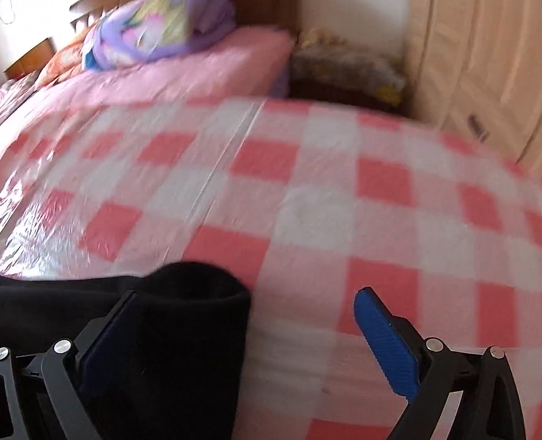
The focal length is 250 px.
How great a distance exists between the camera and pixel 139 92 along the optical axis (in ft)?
2.083

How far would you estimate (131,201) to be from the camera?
21.6 centimetres

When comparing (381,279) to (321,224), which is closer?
(381,279)

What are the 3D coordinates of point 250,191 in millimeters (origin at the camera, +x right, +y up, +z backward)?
(-17, 25, -217)

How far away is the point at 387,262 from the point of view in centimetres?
17.3

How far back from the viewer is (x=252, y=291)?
16.5cm

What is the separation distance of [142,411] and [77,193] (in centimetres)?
24.4

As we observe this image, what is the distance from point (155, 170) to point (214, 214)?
0.308ft

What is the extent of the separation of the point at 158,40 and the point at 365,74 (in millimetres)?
908

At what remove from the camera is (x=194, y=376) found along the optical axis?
114 mm

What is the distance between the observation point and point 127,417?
90 mm

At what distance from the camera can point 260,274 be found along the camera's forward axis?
172 mm

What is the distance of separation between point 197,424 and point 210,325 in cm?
6.0

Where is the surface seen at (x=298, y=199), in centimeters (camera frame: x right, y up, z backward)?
(2.3, 1.7, -21.0)

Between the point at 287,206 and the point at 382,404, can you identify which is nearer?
the point at 382,404

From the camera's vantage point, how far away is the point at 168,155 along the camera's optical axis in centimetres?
25.3

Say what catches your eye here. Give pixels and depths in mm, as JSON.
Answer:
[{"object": "checked cover", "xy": [331, 216], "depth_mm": 199}]

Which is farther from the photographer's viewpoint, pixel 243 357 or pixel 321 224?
pixel 321 224
